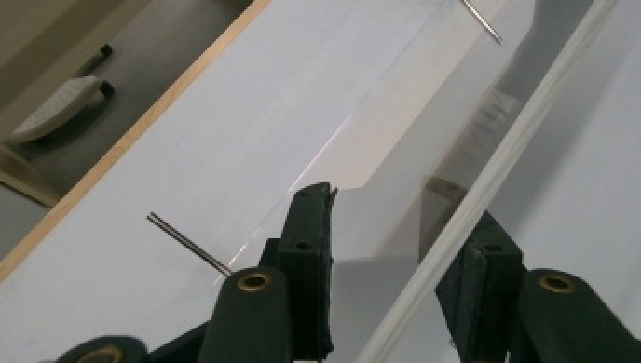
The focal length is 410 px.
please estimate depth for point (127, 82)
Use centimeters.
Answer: Its depth is about 177.3 cm.
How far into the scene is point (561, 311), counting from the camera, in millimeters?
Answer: Maybe 59 mm.
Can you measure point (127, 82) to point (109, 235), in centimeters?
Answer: About 161.3 cm.
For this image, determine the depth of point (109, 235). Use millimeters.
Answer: Its depth is about 366 mm.
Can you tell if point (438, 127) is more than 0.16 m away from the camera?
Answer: Yes
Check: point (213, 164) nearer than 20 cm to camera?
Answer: No
